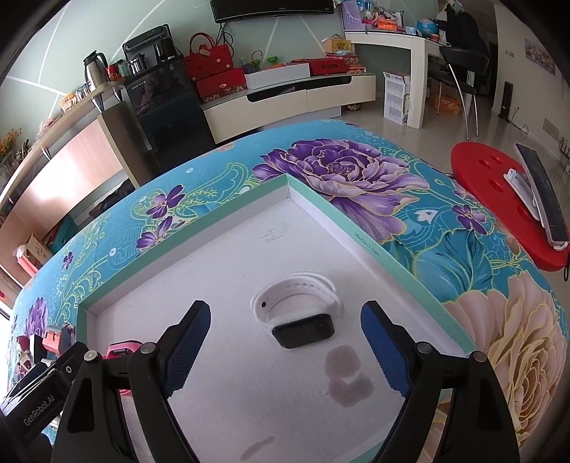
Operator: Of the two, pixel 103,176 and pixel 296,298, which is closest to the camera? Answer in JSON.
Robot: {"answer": "pixel 296,298"}
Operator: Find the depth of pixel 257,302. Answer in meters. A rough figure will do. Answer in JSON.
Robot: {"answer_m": 0.15}
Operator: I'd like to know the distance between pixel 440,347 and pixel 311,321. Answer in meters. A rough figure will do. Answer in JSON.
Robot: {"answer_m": 0.10}
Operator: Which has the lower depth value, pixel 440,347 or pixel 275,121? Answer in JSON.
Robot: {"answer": "pixel 440,347"}
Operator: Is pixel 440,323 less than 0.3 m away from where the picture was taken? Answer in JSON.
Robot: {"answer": true}
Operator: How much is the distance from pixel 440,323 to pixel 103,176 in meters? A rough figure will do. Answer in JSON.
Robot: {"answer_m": 1.62}
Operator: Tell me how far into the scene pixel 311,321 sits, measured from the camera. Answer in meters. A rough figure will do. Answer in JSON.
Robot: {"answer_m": 0.12}
